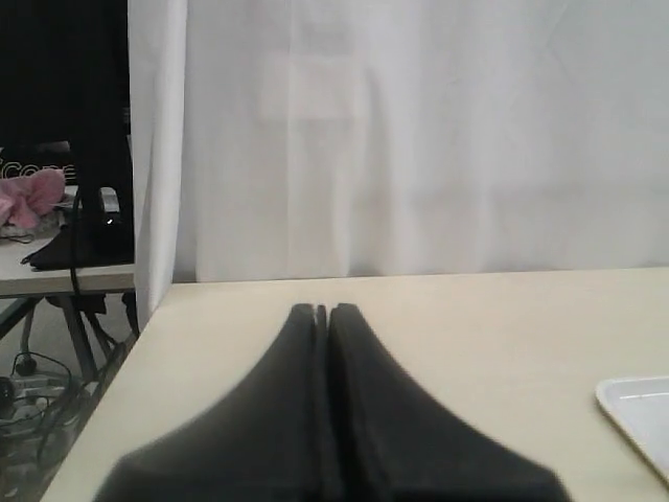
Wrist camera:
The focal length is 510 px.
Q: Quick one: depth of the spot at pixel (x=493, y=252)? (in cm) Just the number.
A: 74.0
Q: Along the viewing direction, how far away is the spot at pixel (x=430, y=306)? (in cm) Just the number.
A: 65.2
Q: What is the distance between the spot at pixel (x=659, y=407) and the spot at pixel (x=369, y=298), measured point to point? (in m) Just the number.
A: 0.331
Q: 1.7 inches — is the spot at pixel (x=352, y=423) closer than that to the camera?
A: no
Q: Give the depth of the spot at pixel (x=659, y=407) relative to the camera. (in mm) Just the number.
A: 457
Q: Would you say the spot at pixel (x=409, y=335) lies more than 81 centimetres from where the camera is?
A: no
